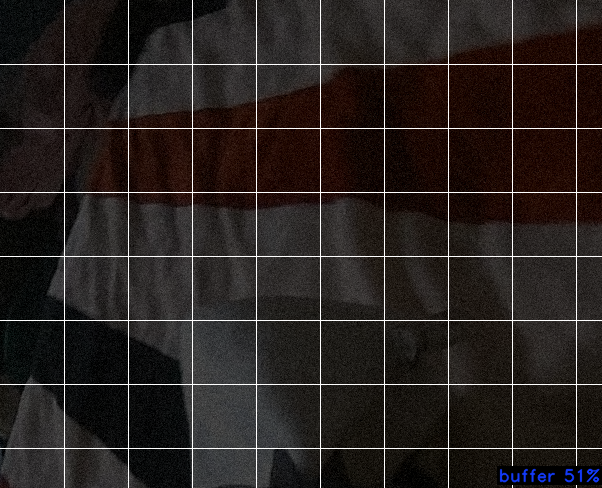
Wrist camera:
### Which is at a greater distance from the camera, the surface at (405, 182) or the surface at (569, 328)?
The surface at (405, 182).

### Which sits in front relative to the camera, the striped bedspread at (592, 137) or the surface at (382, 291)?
The striped bedspread at (592, 137).

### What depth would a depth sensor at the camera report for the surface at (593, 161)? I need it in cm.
21.4 centimeters.

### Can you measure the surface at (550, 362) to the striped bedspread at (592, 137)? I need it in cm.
8.4 centimeters.

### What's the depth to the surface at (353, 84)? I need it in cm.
34.6 centimeters.

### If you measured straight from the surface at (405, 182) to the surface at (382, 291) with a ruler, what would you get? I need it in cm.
5.5 centimeters.

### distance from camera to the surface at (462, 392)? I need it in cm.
22.5 centimeters.

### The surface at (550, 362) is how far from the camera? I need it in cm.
20.3 centimeters.

